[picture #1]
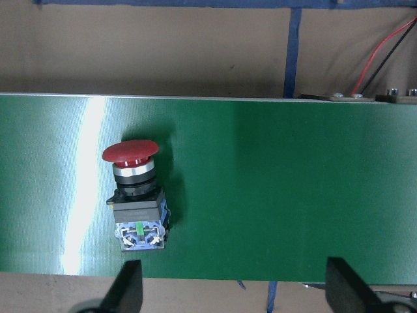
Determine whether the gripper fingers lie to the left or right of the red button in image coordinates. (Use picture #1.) right
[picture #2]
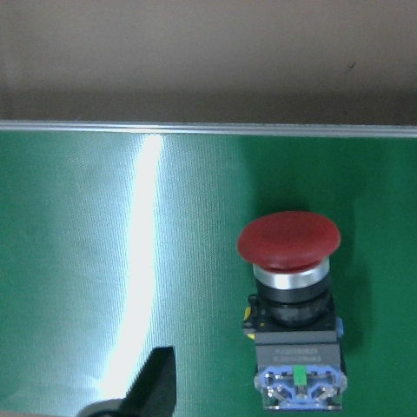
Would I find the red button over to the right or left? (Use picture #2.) right
